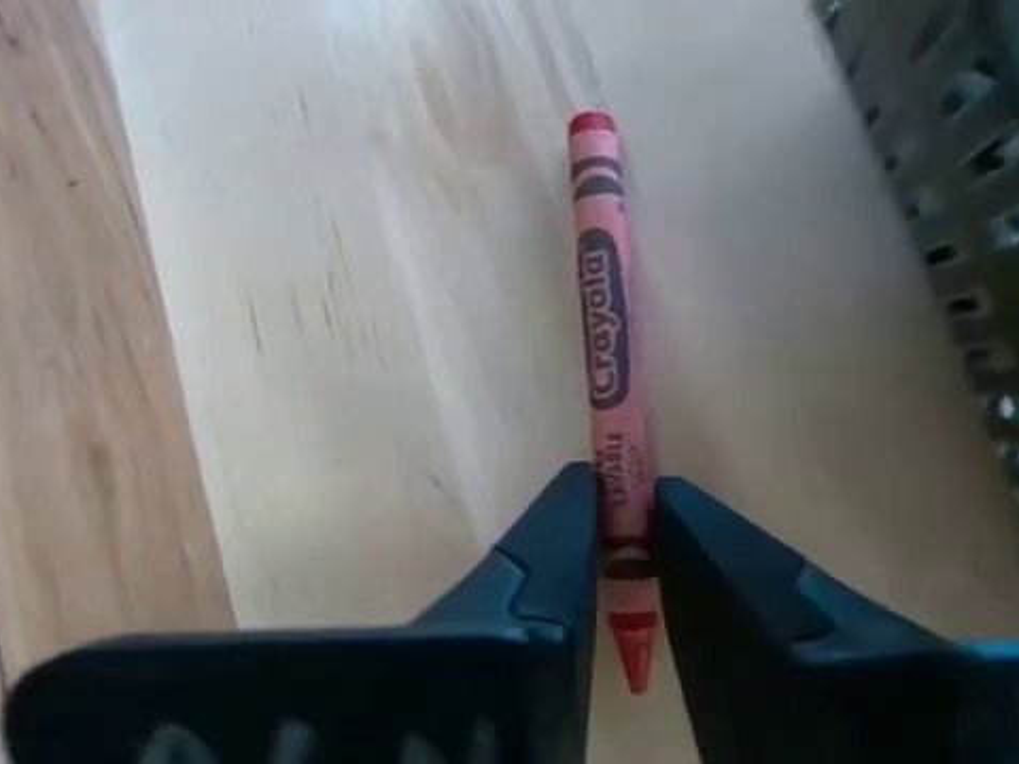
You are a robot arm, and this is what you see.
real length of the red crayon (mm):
88
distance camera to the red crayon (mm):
100
